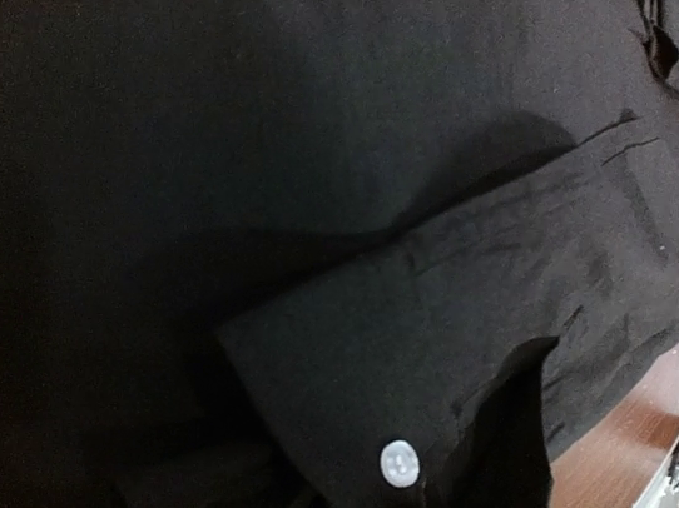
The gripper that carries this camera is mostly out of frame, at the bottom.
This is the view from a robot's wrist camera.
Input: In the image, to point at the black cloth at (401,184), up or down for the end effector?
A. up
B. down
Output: A
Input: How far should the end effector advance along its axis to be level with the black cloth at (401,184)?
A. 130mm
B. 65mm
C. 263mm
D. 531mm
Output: B
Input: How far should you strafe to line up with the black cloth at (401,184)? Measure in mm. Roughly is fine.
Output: right: 7mm
